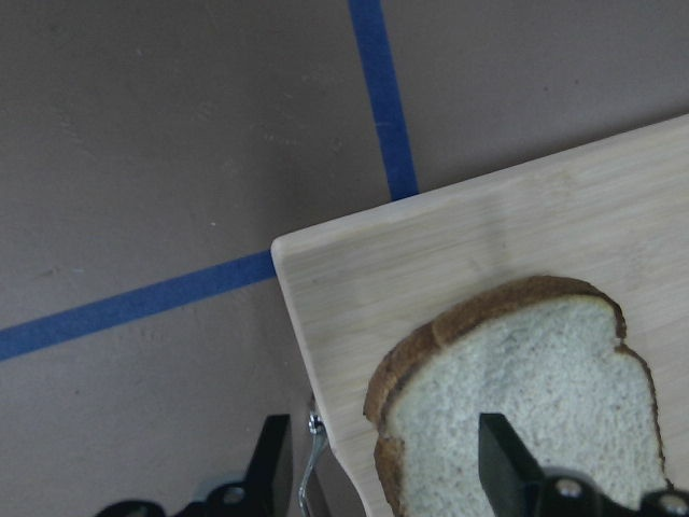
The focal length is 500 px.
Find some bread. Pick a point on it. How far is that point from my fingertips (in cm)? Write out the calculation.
Where the fingertips would meet: at (383, 438), depth ≈ 16.0 cm
Bread: at (534, 350), depth ≈ 17.0 cm
Forward = object depth − fingertip depth = 17.0 − 16.0 = 1.0 cm
Right of the fingertips ≈ 5.2 cm
Down from the fingertips ≈ -2.6 cm
Straight-line distance = √(forward² + right² + down²) = √(1.0² + 5.2² + (-2.6)²) = 5.9 cm
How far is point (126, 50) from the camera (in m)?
0.141
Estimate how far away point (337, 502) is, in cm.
20.1
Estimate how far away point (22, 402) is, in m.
0.164
